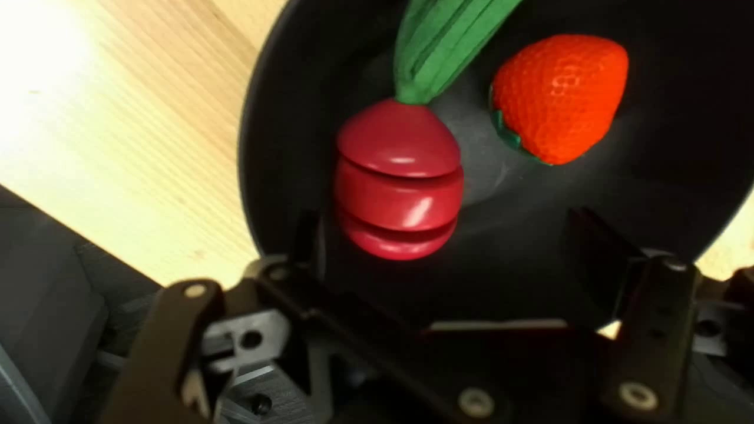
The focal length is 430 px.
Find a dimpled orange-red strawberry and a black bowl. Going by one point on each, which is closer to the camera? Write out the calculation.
Dimpled orange-red strawberry: pixel (558, 84), depth ≈ 14.5 cm
Black bowl: pixel (663, 177), depth ≈ 17.2 cm
Comparison: 14.5 < 17.2
Answer: dimpled orange-red strawberry
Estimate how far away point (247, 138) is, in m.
0.12
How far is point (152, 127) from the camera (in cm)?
18.1
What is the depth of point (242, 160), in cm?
11.7
